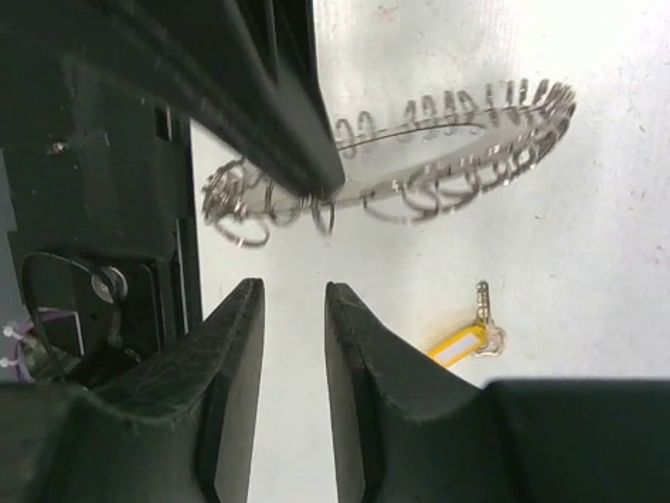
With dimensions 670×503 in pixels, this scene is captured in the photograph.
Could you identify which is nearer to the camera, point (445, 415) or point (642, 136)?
point (445, 415)

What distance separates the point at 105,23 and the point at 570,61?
10.88 inches

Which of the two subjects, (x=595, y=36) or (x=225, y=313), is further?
(x=595, y=36)

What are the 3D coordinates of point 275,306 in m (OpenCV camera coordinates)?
(-0.043, 0.039, 0.398)

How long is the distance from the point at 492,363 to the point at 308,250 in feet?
0.471

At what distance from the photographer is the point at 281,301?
396 millimetres

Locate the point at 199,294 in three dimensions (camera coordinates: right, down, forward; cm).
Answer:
(-10.1, 3.1, 40.9)

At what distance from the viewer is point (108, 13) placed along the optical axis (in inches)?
3.59

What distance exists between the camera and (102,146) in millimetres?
377

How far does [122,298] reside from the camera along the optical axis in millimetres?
410

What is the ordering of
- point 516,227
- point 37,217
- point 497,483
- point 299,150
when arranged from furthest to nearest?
point 37,217
point 516,227
point 299,150
point 497,483

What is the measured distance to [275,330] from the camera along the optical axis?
406 mm

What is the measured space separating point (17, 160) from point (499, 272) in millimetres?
348

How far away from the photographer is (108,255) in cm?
40.9

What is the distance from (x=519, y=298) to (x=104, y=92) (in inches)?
11.94

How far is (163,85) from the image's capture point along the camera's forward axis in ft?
0.353

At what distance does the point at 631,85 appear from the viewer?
0.991 ft

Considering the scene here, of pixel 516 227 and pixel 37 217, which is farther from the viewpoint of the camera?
pixel 37 217

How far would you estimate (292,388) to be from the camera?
16.58 inches

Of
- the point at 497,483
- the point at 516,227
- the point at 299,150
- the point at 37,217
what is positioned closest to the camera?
the point at 497,483

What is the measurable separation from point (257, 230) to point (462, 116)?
152mm

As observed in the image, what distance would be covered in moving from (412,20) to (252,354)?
24.8 cm

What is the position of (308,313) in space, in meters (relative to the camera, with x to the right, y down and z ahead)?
(-0.019, 0.043, 0.394)
